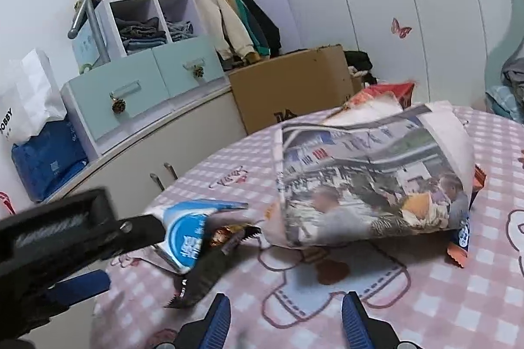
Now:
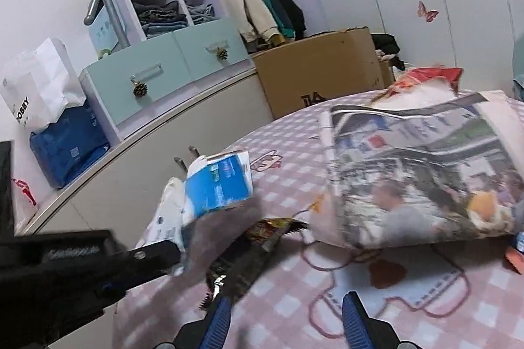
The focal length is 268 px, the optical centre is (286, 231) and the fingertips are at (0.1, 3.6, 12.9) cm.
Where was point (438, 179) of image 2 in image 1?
[375, 184]
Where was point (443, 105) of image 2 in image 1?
[389, 118]
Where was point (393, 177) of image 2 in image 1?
[331, 183]
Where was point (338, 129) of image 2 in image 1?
[287, 145]
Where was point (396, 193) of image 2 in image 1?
[333, 198]
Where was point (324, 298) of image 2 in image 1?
[276, 294]
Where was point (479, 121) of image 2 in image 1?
[421, 131]
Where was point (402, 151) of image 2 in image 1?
[342, 161]
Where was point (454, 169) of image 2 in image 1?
[392, 175]
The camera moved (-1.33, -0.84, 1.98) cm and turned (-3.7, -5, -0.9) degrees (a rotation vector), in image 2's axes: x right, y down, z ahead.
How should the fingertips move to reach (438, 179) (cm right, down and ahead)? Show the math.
Same point in image 1: (375, 184)
Lens distortion: too large to triangulate
Depth ~ 11.5 cm
Right of the camera ~ 7.5 cm
Down from the camera ~ -2.6 cm
From the fingertips = (right, down, depth) - fingertips = (7.5, -2.6, 11.5) - (0.1, 3.6, 12.9) = (7.4, -6.2, -1.4) cm
If I closed now, would that point be between the fingertips? no
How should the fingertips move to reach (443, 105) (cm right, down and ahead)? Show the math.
Same point in image 1: (389, 118)
Lens distortion: too large to triangulate
Depth ~ 14.3 cm
Right of the camera ~ 10.6 cm
Down from the camera ~ -8.5 cm
From the fingertips = (right, down, depth) - fingertips = (10.6, -8.5, 14.3) - (0.1, 3.6, 12.9) = (10.5, -12.1, 1.4) cm
If I closed now, would that point be between the fingertips? no
